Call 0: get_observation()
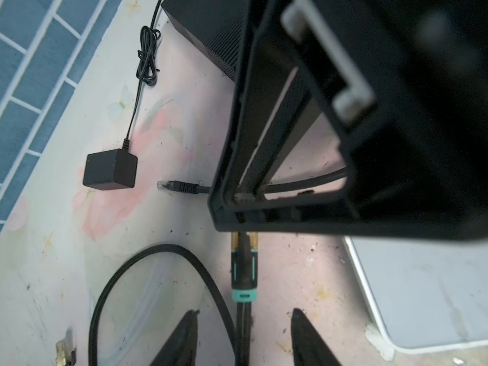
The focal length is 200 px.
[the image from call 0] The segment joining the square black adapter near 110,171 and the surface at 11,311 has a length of 0.25 meters.
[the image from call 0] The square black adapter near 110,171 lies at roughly 0.21 meters from the camera.
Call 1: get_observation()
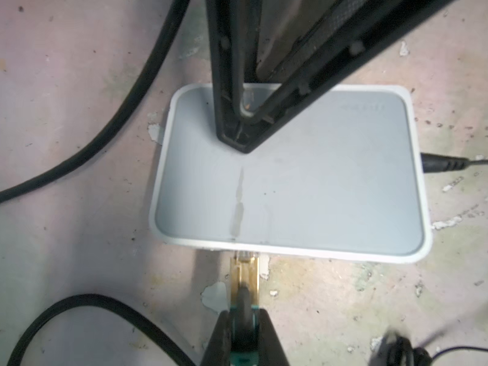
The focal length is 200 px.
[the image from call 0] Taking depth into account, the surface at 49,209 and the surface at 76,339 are 0.17 meters apart.
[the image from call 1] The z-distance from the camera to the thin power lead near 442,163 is 0.11 meters.
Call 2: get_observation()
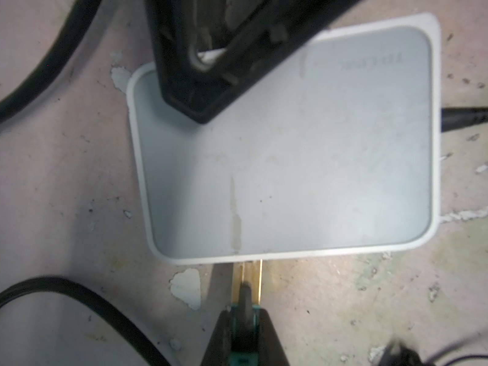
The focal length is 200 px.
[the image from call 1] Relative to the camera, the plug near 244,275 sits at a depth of 0.09 meters.
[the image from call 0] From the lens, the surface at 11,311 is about 0.26 meters away.
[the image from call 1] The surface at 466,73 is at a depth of 0.11 meters.
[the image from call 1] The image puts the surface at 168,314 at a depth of 0.13 meters.
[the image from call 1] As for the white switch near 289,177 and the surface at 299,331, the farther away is the surface at 299,331.
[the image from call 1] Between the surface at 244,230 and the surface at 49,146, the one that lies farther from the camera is the surface at 49,146.
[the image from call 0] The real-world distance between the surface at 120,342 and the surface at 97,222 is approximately 0.13 meters.
